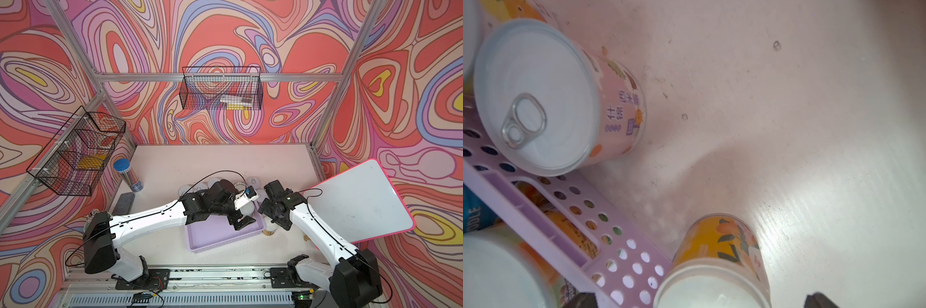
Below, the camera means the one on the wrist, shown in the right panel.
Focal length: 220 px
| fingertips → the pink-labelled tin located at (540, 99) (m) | 0.134 |
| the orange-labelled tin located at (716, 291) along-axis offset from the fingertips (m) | 0.013 |
